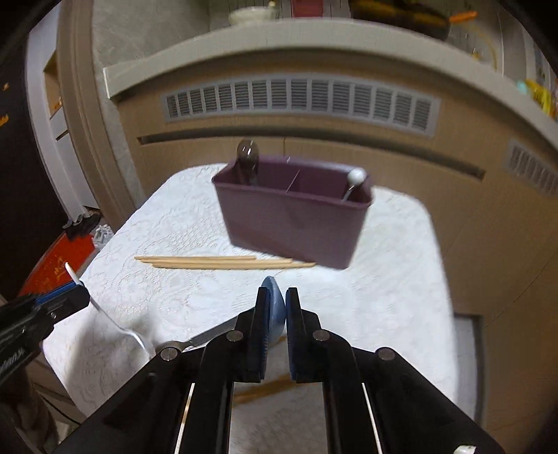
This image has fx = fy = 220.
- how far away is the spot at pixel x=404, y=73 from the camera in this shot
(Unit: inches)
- Roughly 9.3 inches.
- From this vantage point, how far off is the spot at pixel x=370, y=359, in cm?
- It's 6.7 centimetres away.
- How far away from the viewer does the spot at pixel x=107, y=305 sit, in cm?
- I'd say 24.0 centimetres.
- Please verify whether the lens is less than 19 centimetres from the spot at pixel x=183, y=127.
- no
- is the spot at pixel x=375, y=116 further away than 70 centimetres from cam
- no
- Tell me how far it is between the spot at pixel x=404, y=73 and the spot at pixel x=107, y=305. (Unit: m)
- Straight line: 0.606 metres.
